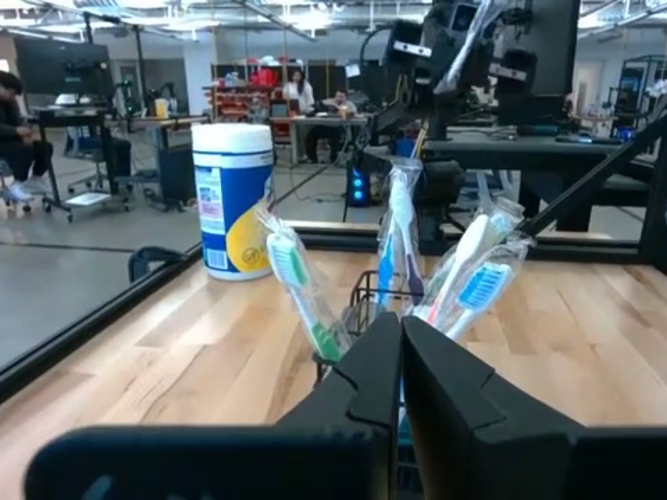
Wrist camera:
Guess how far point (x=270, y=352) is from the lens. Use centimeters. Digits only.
49.3
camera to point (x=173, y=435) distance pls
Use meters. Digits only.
0.036
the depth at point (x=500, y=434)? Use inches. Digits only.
2.1
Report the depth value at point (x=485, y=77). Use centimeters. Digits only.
55.0
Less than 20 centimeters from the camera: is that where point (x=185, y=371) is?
nope
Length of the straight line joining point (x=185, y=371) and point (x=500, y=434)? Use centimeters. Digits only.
45.4
